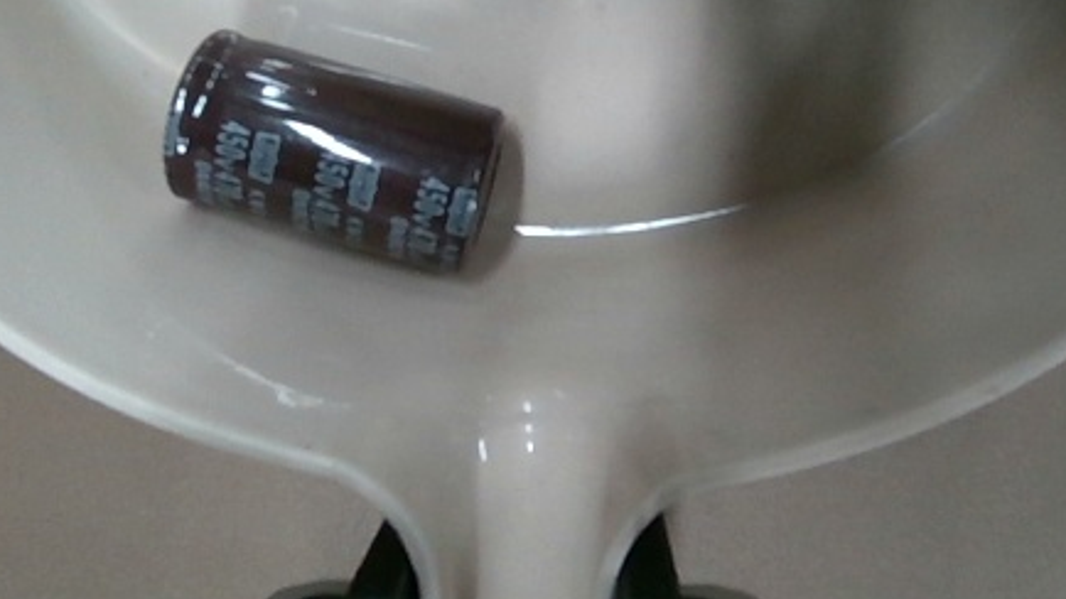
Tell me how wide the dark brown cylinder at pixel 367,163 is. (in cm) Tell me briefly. In reality, the dark brown cylinder at pixel 367,163 is 3.2 cm wide.
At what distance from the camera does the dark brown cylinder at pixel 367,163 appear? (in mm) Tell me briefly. The dark brown cylinder at pixel 367,163 sits 182 mm from the camera.
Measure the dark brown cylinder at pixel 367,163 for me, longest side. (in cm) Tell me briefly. The real-world length of the dark brown cylinder at pixel 367,163 comes to approximately 6.0 cm.
